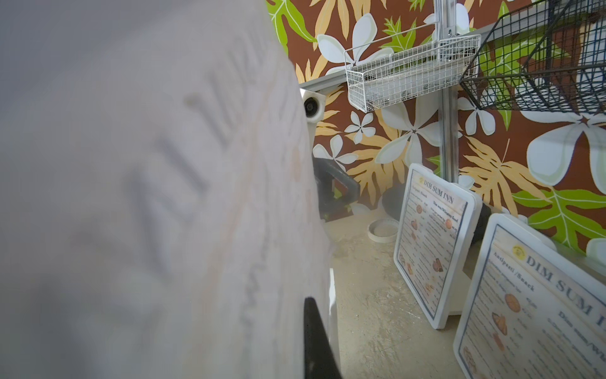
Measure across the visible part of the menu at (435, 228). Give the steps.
True size: about 21.6 cm
Edges: (421, 306), (445, 181)
Size in the image = sqrt((445 - 421)^2 + (306 - 181)^2) = 127 px
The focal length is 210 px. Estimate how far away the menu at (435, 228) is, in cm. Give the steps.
Depth = focal length * true size / size in the image = 210 * 21.6 / 127 = 35.7 cm
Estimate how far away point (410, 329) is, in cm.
36.0
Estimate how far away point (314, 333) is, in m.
0.072
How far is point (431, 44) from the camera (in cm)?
58.5
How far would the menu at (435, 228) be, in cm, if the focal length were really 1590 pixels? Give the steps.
Depth = focal length * true size / size in the image = 1590 * 21.6 / 127 = 270.4 cm
